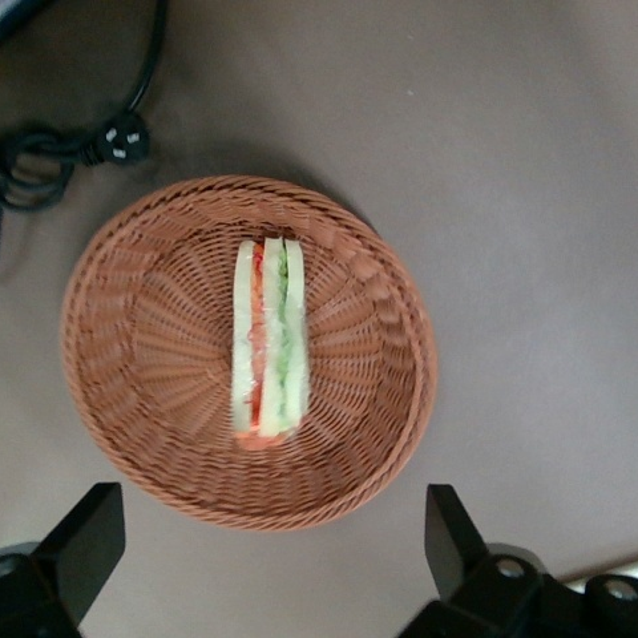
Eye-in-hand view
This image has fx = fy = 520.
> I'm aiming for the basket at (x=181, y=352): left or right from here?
To grasp the basket at (x=181, y=352), the jaws have to slide left.
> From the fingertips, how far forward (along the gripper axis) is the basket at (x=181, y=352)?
The forward offset of the basket at (x=181, y=352) from the gripper's fingertips along the gripper's pointing direction is 27.9 cm.
